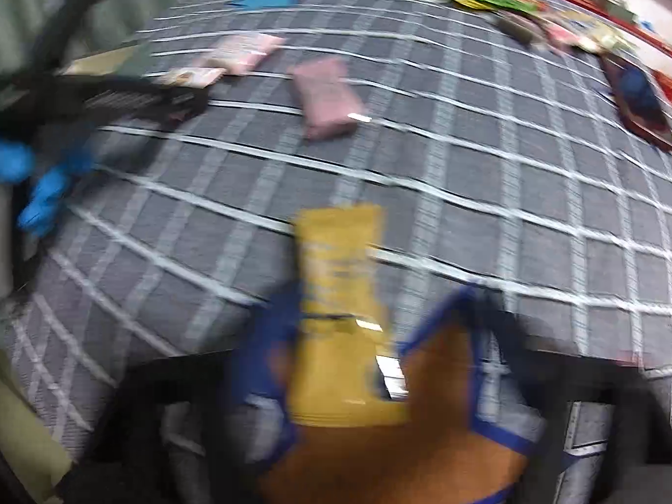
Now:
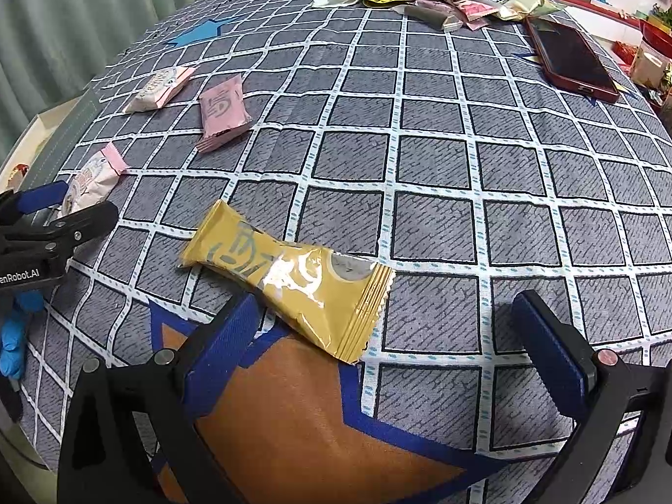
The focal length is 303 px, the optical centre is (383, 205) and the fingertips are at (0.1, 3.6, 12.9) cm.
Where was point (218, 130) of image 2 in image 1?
[333, 117]
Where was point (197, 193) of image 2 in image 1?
[311, 187]
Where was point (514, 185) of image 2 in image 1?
[603, 225]
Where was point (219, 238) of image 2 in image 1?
[363, 244]
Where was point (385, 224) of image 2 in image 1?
[509, 249]
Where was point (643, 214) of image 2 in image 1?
out of view
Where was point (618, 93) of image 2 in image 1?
out of view
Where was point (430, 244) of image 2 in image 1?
[545, 272]
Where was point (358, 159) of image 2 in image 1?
[477, 178]
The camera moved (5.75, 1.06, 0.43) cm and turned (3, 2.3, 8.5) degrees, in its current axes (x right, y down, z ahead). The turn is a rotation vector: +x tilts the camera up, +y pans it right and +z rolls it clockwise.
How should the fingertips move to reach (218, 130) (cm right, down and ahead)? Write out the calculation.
In image 1: (333, 117)
Lens distortion: too large to triangulate
Estimated depth ≈ 15.6 cm
Right of the camera ≈ -9.7 cm
Down from the camera ≈ -4.4 cm
Offset = (right, down, depth) - fingertips = (-9.7, -4.4, 15.6) - (0.1, 3.6, 12.9) = (-9.8, -8.0, 2.7) cm
Between the fingers? no
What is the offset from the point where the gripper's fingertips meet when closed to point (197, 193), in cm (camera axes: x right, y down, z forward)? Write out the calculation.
In image 1: (311, 187)
Lens distortion: too large to triangulate
Estimated depth ≈ 14.4 cm
Right of the camera ≈ -10.2 cm
Down from the camera ≈ -0.7 cm
Offset = (right, down, depth) - fingertips = (-10.2, -0.7, 14.4) - (0.1, 3.6, 12.9) = (-10.3, -4.3, 1.5) cm
Between the fingers? no
